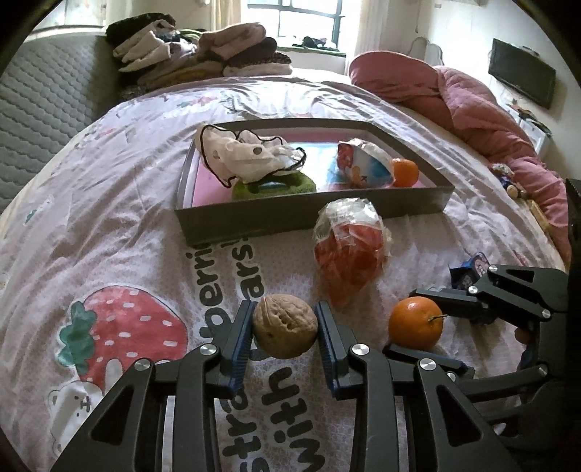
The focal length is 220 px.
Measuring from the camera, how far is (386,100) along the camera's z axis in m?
0.681

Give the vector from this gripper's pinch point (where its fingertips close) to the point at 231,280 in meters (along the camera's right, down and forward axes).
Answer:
(-0.039, -0.012, 0.025)

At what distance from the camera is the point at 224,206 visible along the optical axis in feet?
0.523

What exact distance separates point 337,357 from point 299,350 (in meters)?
0.028

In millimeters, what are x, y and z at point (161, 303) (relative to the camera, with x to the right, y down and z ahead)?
(-87, 37, 134)

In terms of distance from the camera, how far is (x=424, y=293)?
0.436 ft

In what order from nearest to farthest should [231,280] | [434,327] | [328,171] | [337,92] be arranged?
[434,327] < [231,280] < [328,171] < [337,92]

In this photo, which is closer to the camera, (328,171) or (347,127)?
(328,171)

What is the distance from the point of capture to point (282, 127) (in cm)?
33.1

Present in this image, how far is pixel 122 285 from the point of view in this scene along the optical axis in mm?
139

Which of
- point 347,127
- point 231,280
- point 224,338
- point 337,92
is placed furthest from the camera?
point 337,92

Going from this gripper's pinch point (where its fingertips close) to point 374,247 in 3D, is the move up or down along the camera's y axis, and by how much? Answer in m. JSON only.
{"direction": "up", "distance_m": 0.036}

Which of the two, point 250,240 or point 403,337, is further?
point 250,240

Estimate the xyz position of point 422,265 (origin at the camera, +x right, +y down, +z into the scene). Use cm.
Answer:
(11.8, 1.4, 17.0)

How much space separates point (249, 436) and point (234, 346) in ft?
0.215

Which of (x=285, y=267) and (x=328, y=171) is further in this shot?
(x=328, y=171)

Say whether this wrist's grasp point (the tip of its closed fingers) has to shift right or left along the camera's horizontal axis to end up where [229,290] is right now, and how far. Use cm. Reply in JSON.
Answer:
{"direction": "left", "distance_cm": 3.9}

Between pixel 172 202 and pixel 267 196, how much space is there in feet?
0.373

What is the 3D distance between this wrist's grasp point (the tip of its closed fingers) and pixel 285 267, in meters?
0.041

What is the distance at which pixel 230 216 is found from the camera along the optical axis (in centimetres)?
16.8

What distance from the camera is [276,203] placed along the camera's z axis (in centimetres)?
16.9

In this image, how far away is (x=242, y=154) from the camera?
170mm

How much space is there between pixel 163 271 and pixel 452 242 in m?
0.276

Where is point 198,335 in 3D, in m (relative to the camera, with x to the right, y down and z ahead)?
(-0.055, 0.054, 0.125)

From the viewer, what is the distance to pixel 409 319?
0.384ft

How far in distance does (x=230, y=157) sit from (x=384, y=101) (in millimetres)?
655

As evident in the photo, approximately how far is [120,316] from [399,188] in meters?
0.254
